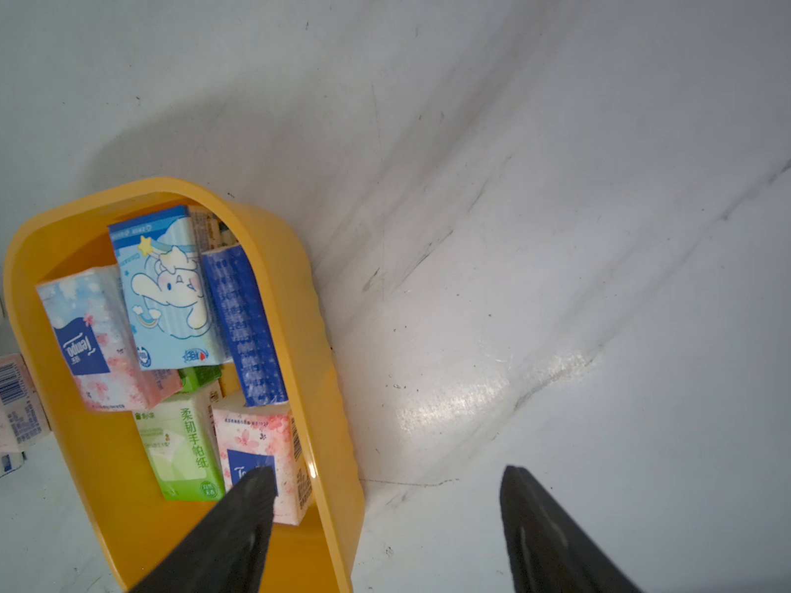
> To align with the stationary gripper, must the yellow-orange plastic storage box @ <62, 241> move right? Return a boolean.
True
> Based on the image, should the gripper go right or left to steer clear of the boxed green packet @ <178, 433>?
Right
> Which direction in the image, down or up, should the yellow-orange plastic storage box @ <62, 241> be moved toward the boxed green packet @ <178, 433>?
Down
